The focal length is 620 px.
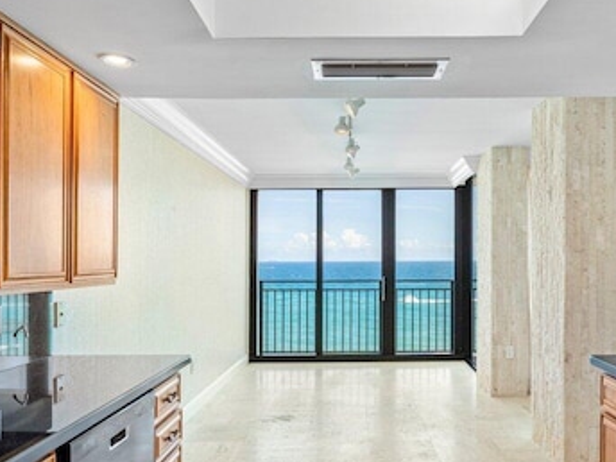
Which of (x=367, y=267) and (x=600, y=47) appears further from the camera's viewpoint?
(x=367, y=267)

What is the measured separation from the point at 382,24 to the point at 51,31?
1171mm

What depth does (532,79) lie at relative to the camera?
2.70 m

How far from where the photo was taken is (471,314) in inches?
302

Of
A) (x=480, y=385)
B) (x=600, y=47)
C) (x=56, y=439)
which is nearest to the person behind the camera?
(x=56, y=439)

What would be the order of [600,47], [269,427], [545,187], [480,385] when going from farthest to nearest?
1. [480,385]
2. [269,427]
3. [545,187]
4. [600,47]

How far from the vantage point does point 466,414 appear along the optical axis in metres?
5.18

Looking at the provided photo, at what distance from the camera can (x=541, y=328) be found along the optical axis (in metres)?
4.25

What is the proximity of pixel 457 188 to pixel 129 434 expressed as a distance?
6.27 metres

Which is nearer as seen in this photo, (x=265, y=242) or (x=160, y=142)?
(x=160, y=142)

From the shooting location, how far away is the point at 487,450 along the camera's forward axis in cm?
420

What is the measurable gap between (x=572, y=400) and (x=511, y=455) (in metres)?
0.63

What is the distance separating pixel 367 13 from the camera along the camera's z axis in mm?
2192

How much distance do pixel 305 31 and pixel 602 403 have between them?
198cm

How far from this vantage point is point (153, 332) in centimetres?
450

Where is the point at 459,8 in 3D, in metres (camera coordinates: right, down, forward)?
(0.54, -0.79, 2.17)

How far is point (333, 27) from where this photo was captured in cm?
222

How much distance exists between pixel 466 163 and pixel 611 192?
2.82m

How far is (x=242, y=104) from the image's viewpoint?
14.9 ft

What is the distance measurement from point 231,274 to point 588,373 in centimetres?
446

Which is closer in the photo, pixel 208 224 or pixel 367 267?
pixel 208 224

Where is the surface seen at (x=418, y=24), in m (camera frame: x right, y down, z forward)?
(0.39, -0.73, 2.18)

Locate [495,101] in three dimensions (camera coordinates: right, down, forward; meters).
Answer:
(1.32, -0.91, 4.25)
